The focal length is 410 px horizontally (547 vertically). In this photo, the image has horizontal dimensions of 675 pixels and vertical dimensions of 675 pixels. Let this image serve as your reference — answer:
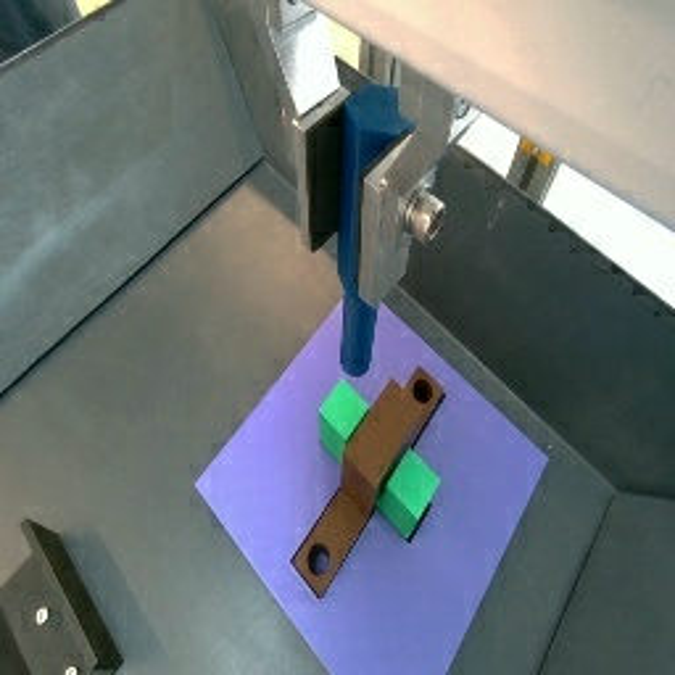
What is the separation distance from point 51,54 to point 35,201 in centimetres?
12.7

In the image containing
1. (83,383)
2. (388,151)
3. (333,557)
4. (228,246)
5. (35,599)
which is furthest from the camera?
(228,246)

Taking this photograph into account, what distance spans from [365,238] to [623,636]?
369 millimetres

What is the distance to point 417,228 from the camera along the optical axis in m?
0.116

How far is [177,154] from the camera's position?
536 mm

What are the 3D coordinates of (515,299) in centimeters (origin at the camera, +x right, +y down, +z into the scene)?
(19.1, -2.9, 42.2)

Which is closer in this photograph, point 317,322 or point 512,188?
point 512,188

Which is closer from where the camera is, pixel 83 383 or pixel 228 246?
pixel 83 383

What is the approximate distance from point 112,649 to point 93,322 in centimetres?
27.5

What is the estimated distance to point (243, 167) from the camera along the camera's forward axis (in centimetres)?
58.3

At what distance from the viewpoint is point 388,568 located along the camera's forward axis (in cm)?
34.0

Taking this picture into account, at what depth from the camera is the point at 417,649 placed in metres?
0.317

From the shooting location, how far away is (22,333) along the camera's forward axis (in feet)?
1.507

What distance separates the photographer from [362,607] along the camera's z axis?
329 mm

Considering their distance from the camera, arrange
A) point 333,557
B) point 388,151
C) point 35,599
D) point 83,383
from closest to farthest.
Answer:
point 388,151
point 333,557
point 35,599
point 83,383

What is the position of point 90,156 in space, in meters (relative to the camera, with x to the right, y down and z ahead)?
(-0.285, -0.162, 0.487)

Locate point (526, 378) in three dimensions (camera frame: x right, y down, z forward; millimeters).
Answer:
(214, 34, 446)

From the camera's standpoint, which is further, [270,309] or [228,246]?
[228,246]

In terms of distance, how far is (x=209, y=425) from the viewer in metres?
0.445

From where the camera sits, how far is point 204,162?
0.554 meters

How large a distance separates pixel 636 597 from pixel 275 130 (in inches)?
21.48

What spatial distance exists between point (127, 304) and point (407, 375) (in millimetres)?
343
